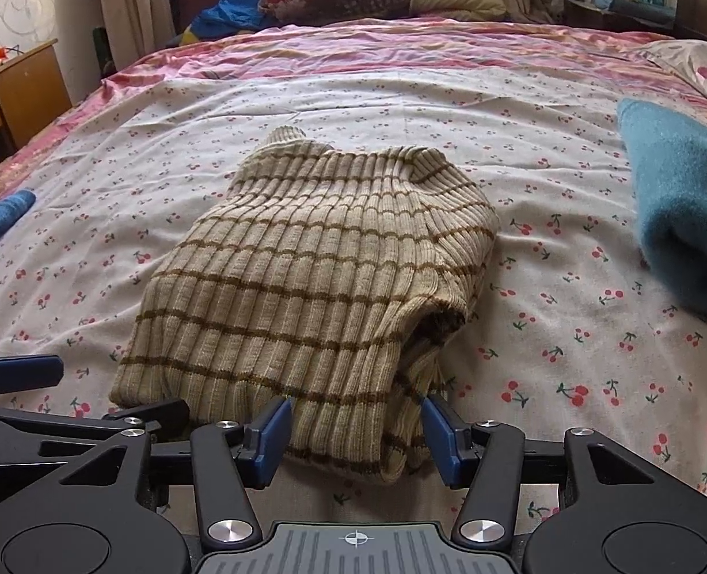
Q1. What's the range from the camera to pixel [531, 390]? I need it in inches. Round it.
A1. Pixel [531, 390] appears at a camera distance of 9 in.

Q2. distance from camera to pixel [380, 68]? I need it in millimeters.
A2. Pixel [380, 68] has a depth from the camera of 686 mm.

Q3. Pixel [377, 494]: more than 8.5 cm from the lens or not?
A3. yes

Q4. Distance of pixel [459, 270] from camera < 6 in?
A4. no

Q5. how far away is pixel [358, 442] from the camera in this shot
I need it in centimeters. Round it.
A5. Pixel [358, 442] appears at a camera distance of 16 cm.

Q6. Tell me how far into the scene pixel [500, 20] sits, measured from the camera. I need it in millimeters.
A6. From the lens, pixel [500, 20] is about 1433 mm away.

